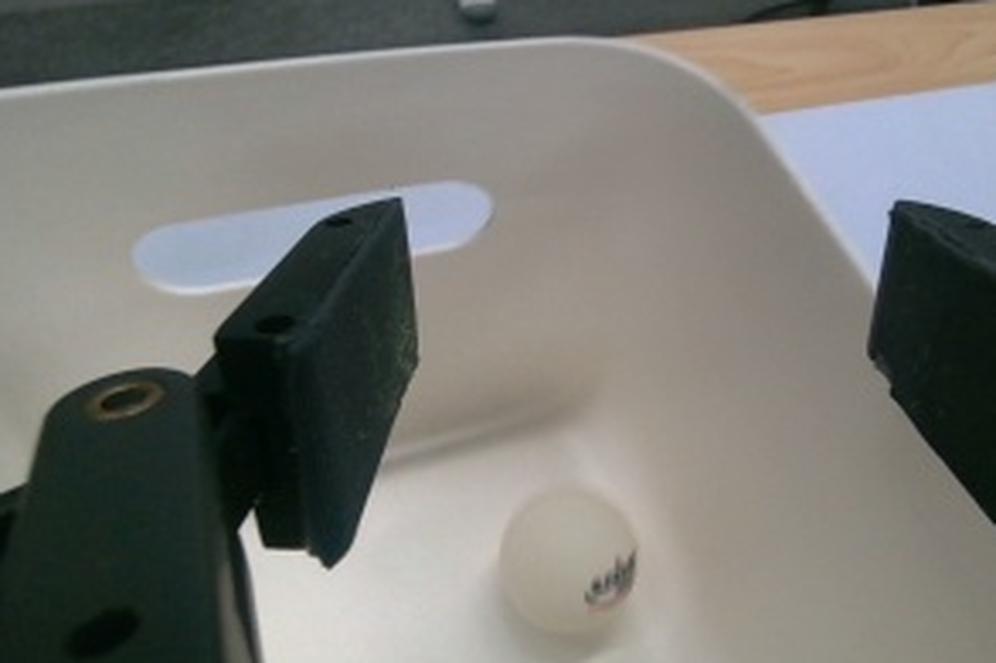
Q1. What's the distance from my viewpoint to the ping-pong ball in inches? Leave out the unit.
A1. 9.2

Q2. Could you tell me whether the ping-pong ball would fit into a gap 1 inch wide?
A2. no

